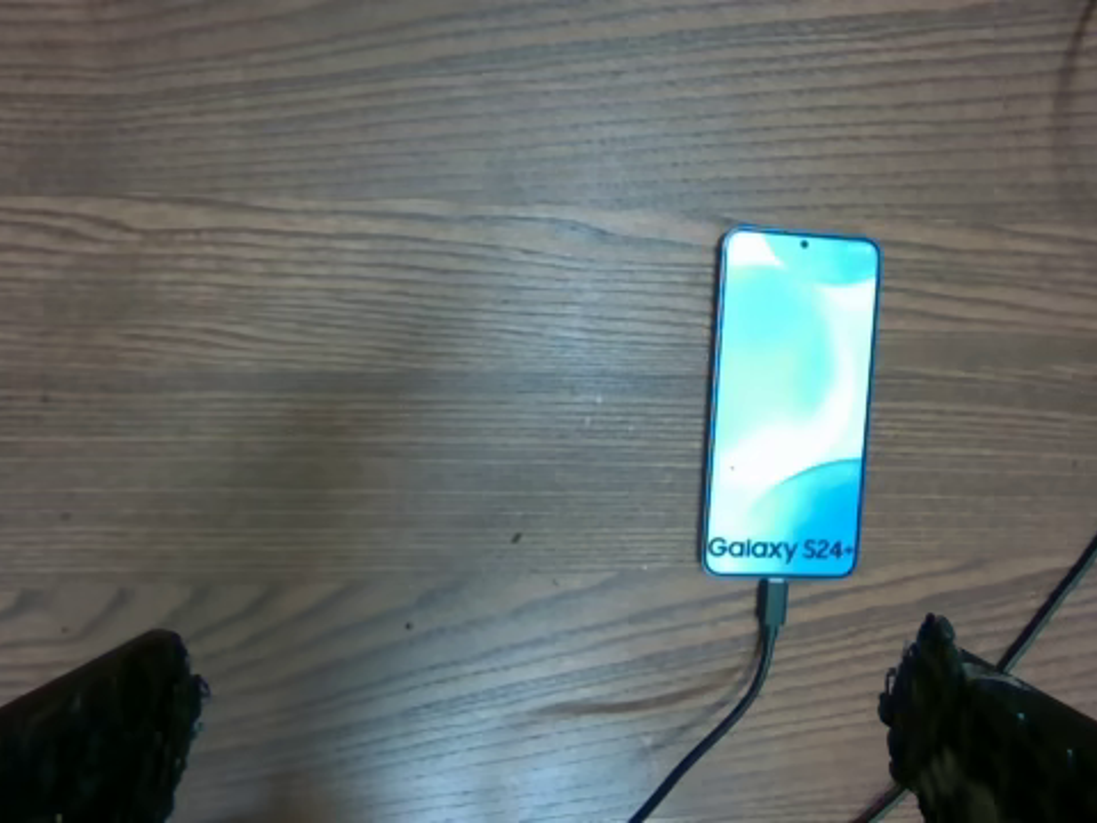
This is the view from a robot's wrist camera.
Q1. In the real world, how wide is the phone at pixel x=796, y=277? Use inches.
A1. 2.9 in

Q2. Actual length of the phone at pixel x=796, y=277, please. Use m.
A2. 0.156 m

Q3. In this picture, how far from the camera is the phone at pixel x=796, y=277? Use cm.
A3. 33.4 cm

